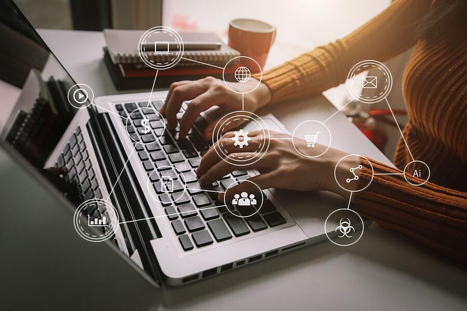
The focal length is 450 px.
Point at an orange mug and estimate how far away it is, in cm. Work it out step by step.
Location: (251, 40)
Endpoints: (241, 18), (264, 66)
Apparent size = sqrt((264 - 241)^2 + (66 - 18)^2) = 53 px
Actual size ≈ 9.1 cm
Depth = focal length * actual size / apparent size = 450 * 9.1 / 53 = 77.3 cm
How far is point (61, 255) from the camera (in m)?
0.458
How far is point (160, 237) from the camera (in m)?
0.466
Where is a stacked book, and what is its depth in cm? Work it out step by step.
Location: (184, 68)
Endpoints: (104, 60), (234, 62)
Apparent size = sqrt((234 - 104)^2 + (62 - 60)^2) = 130 px
Actual size ≈ 21.1 cm
Depth = focal length * actual size / apparent size = 450 * 21.1 / 130 = 73.0 cm
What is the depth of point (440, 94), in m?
0.609
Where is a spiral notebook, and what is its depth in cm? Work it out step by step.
Location: (132, 38)
Endpoints: (107, 44), (239, 53)
Apparent size = sqrt((239 - 107)^2 + (53 - 44)^2) = 132 px
Actual size ≈ 21.7 cm
Depth = focal length * actual size / apparent size = 450 * 21.7 / 132 = 74.0 cm
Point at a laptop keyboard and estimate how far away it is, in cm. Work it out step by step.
Location: (195, 200)
Endpoints: (125, 103), (239, 236)
Apparent size = sqrt((239 - 125)^2 + (236 - 103)^2) = 175 px
Actual size ≈ 19.9 cm
Depth = focal length * actual size / apparent size = 450 * 19.9 / 175 = 51.2 cm
